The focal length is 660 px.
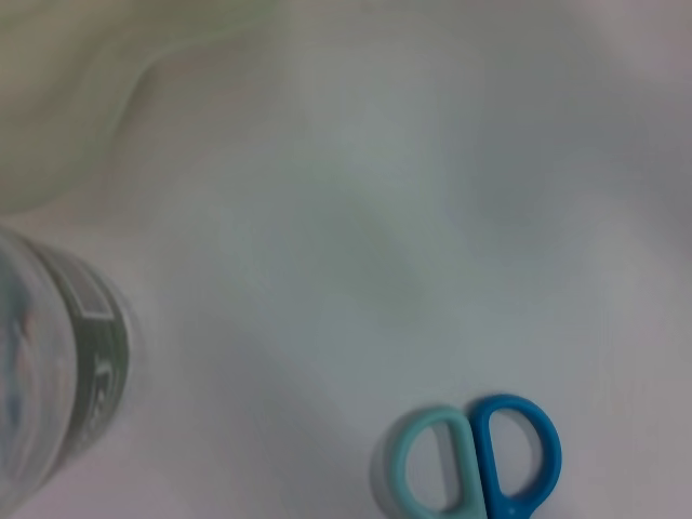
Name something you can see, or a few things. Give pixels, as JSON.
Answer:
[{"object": "clear bottle", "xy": [54, 367]}]

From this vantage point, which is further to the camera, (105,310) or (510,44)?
(510,44)

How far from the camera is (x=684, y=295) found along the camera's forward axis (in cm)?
21.6

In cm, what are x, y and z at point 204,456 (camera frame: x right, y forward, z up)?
(-3.8, 18.8, -5.5)

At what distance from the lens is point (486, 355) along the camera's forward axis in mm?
204

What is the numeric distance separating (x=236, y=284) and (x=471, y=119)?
0.300 feet

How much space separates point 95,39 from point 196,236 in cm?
6.4

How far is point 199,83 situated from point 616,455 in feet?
0.564

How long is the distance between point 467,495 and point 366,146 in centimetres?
10.9

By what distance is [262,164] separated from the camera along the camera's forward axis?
0.201 metres

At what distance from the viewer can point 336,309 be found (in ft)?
0.652

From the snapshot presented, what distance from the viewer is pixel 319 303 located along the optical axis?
0.650ft

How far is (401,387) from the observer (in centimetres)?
19.9

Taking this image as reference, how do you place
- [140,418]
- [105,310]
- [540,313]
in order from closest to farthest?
[105,310], [140,418], [540,313]

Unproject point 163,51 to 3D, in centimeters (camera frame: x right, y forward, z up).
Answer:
(-5.2, 19.9, 6.4)

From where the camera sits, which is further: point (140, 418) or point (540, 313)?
point (540, 313)

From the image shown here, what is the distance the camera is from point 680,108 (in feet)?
0.732

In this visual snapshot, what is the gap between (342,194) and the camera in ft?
0.666
